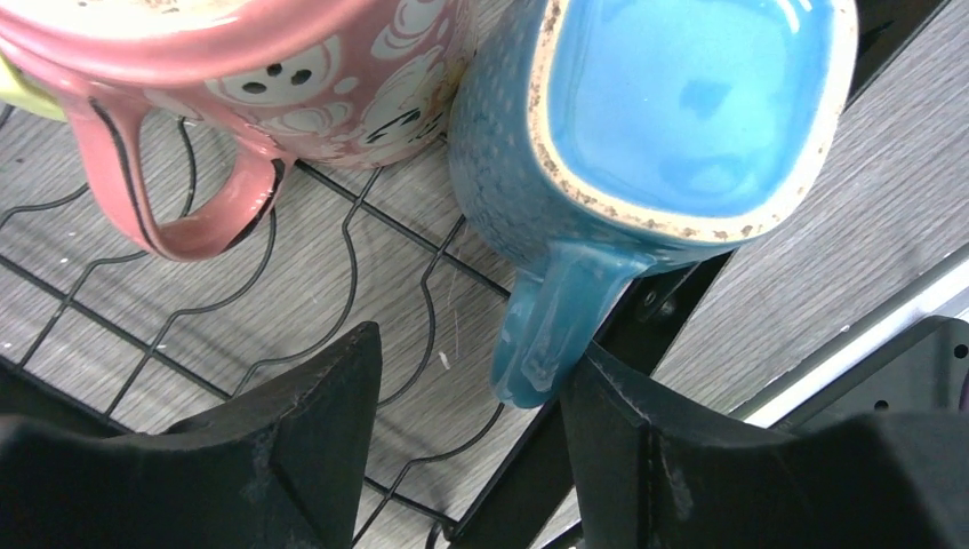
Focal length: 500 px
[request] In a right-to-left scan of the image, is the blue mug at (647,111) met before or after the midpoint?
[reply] before
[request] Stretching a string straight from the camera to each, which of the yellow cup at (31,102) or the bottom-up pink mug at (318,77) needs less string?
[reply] the bottom-up pink mug
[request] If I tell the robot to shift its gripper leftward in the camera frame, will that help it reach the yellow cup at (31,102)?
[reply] yes
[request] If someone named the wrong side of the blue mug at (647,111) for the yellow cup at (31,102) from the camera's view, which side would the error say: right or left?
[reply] right
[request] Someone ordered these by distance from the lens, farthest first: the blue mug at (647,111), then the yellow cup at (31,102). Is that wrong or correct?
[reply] wrong
